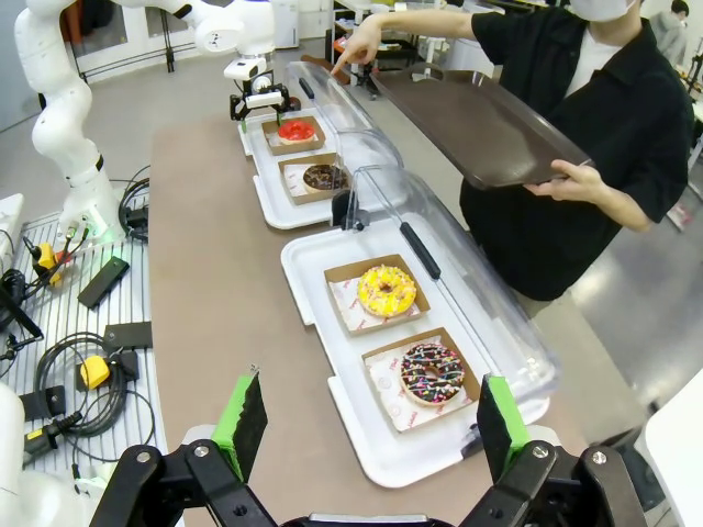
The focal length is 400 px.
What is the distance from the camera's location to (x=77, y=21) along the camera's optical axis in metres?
2.75

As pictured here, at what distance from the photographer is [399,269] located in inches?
26.48

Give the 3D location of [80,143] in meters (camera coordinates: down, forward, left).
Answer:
(-0.300, 0.747, 0.638)

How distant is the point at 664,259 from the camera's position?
7.009ft

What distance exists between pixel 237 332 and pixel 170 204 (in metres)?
0.38

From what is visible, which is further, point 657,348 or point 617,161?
point 657,348

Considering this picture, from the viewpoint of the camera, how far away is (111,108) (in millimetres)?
2989

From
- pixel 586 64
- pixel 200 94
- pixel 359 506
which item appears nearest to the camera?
pixel 359 506

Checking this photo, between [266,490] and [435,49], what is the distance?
372.8cm

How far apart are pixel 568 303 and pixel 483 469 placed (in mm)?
1674

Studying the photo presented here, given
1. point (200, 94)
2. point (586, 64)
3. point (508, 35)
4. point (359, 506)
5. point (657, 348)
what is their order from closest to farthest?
1. point (359, 506)
2. point (586, 64)
3. point (508, 35)
4. point (657, 348)
5. point (200, 94)

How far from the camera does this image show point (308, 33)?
384.0 cm

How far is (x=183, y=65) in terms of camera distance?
3571mm

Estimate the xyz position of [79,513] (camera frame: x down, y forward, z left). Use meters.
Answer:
(0.324, 0.368, 0.365)

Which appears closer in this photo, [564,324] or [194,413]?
[194,413]

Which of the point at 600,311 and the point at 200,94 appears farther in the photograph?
the point at 200,94

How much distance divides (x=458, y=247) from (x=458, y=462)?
0.39 metres

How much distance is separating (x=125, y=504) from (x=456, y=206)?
2299 millimetres

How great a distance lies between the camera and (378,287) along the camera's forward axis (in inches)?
25.57

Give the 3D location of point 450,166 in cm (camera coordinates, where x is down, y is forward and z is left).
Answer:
(-68.4, 248.6, -64.3)

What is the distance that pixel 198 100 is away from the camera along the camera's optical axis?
2.99 m

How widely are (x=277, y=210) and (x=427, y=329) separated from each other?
38.7 cm

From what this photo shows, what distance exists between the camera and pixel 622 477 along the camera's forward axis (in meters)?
0.07
